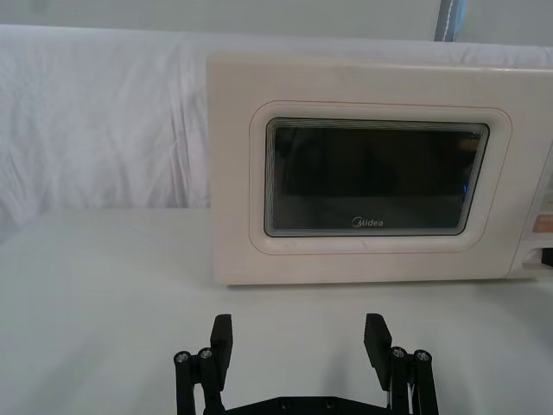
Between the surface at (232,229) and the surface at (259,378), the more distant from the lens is the surface at (232,229).
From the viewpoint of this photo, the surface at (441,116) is 0.327 m away.
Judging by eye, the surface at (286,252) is 0.367 m from the camera.
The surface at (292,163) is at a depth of 0.334 m.
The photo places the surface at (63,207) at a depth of 0.655 m.
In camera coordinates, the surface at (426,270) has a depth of 0.394 m.
